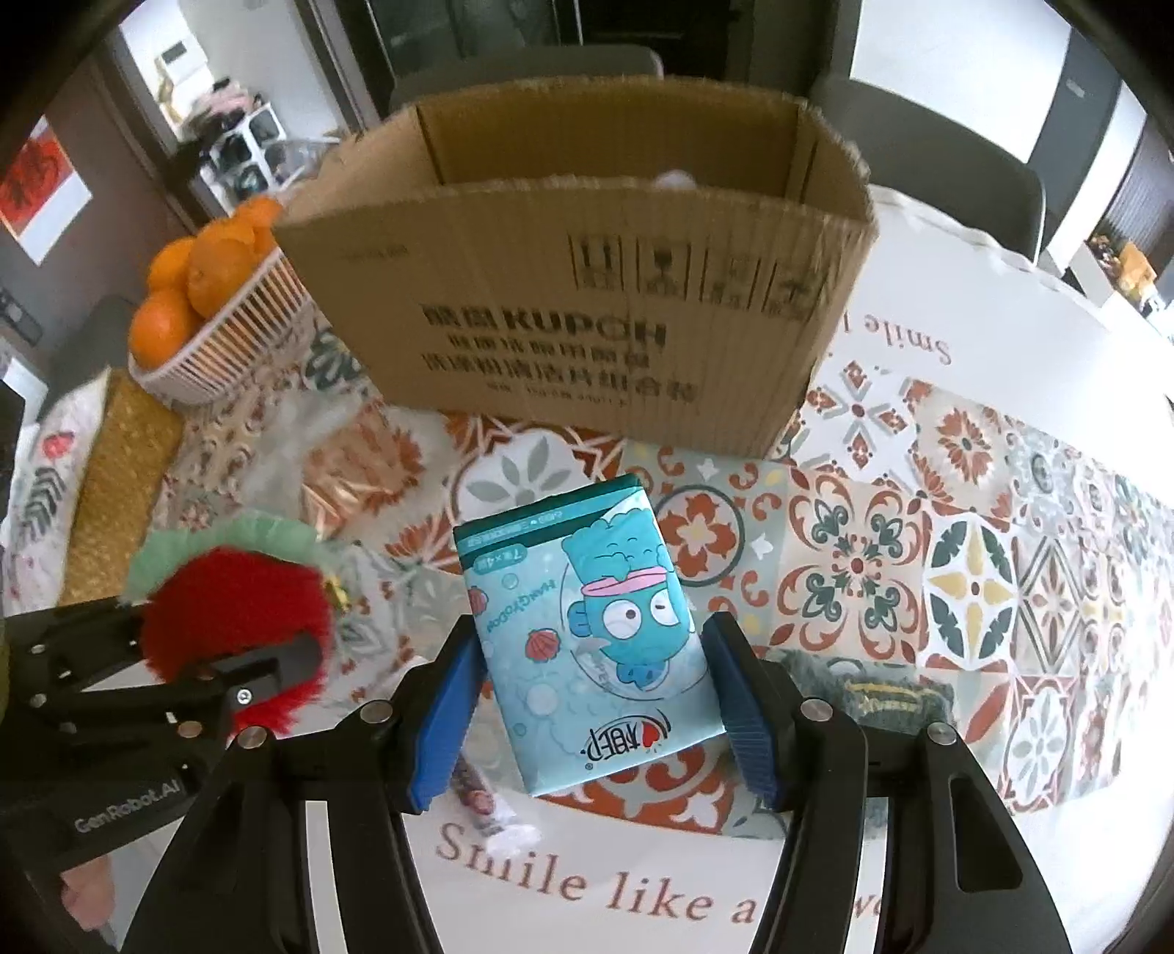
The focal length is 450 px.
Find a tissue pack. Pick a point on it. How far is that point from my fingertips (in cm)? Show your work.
Where the fingertips would meet: at (597, 629), depth ≈ 12.9 cm
Tissue pack: at (594, 646), depth ≈ 9.9 cm
Forward = object depth - fingertip depth = 9.9 - 12.9 = -3.0 cm
Right of the fingertips ≈ -0.1 cm
Down from the fingertips ≈ -0.5 cm
Total distance = sqrt(forward^2 + right^2 + down^2) = sqrt((-3.0)^2 + (-0.1)^2 + (-0.5)^2) = 3.0 cm
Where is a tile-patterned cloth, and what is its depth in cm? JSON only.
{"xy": [916, 543], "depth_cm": 21.1}
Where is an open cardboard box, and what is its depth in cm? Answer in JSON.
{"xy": [587, 323], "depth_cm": 16.0}
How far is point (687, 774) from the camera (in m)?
0.185
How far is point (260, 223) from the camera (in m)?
0.300
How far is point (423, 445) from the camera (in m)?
0.260
